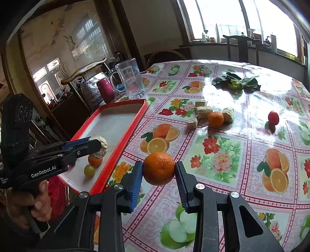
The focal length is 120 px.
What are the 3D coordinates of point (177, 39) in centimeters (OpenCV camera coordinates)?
(27.6, -131.6, 128.6)

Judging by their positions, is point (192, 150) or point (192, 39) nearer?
point (192, 150)

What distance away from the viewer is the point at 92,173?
0.21 metres

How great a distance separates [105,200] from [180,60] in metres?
1.82

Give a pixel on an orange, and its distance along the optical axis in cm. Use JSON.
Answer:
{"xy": [159, 168], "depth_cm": 11.0}

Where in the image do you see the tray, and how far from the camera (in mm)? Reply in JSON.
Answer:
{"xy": [124, 143], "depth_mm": 249}

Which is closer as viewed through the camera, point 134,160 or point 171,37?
point 134,160

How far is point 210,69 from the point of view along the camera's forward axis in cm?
41.4

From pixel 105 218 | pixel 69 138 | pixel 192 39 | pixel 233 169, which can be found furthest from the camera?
pixel 192 39

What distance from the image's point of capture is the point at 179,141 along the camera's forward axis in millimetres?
234

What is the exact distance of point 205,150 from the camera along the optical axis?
20.1 centimetres

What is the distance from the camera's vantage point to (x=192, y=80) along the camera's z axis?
0.42 meters

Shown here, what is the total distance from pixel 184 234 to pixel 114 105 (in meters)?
0.41

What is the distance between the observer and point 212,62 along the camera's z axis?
42.6 centimetres

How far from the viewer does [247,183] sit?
0.434 ft

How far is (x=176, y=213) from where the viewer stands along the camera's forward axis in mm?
138

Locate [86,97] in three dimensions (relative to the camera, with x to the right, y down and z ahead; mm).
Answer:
(-503, -252, 705)

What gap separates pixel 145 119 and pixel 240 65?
1.572ft

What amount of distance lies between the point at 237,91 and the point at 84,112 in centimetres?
132.8
